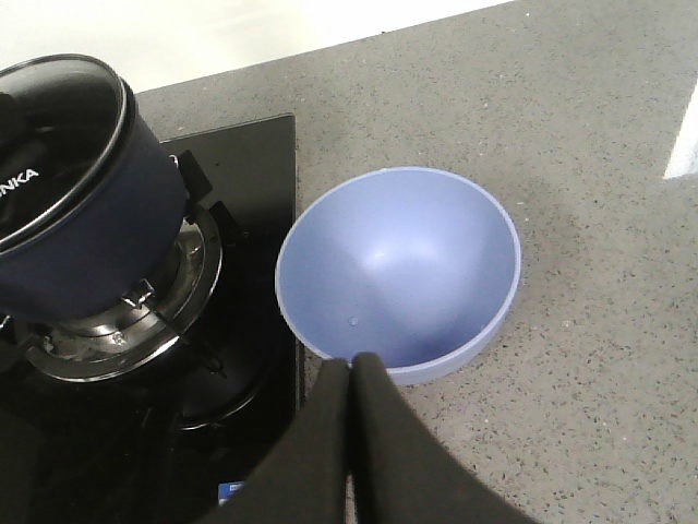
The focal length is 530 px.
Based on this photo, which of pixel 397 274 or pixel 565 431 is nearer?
pixel 565 431

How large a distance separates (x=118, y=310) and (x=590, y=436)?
0.33 metres

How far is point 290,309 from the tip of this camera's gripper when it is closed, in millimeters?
211

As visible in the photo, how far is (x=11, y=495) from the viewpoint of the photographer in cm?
36.3

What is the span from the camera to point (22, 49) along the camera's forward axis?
1.823ft

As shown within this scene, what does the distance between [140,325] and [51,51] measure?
0.34 meters

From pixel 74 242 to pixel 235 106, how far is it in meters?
0.29

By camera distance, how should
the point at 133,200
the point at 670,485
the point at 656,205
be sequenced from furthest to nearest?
the point at 656,205 → the point at 133,200 → the point at 670,485

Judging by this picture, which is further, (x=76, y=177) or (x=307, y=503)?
(x=76, y=177)

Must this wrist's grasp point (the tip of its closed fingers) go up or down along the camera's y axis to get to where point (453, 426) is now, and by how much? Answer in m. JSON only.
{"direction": "down", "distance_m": 0.076}

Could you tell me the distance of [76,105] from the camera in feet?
1.16

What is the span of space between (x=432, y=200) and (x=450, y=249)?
0.04m

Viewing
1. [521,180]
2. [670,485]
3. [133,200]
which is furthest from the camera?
[521,180]

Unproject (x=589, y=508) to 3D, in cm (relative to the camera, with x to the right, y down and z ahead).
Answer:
(12.6, 13.8, 28.8)

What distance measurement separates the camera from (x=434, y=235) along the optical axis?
0.39m

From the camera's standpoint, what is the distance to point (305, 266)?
360 millimetres

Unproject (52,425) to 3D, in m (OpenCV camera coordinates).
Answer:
(-0.216, 0.125, 0.388)

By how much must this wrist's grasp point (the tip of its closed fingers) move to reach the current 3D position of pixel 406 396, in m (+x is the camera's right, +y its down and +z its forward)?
(0.034, 0.063, 0.229)

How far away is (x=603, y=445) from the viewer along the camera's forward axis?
0.30 meters

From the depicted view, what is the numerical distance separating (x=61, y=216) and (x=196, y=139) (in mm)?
259

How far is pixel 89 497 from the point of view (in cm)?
35.2

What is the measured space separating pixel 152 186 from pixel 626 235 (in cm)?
32.5

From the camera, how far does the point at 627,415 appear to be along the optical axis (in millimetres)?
310

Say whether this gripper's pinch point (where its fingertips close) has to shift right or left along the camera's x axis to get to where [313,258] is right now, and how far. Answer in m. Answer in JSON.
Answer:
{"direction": "left", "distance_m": 0.028}

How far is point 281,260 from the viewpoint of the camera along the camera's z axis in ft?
1.11

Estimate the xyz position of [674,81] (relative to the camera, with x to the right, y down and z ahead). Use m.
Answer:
(0.267, -0.141, 0.448)

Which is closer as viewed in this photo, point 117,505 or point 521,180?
point 117,505
